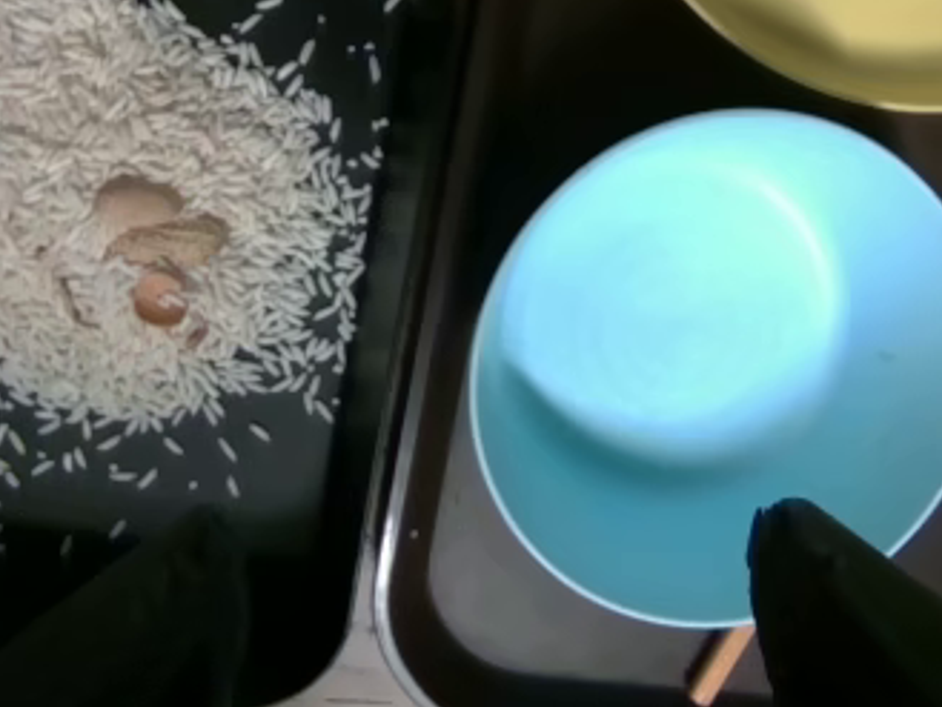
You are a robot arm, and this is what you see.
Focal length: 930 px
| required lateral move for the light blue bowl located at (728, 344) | Right. |
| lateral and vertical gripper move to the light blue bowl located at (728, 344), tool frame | Right: 6.4 centimetres / down: 6.7 centimetres. |
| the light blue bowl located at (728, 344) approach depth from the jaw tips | 13.8 centimetres. |
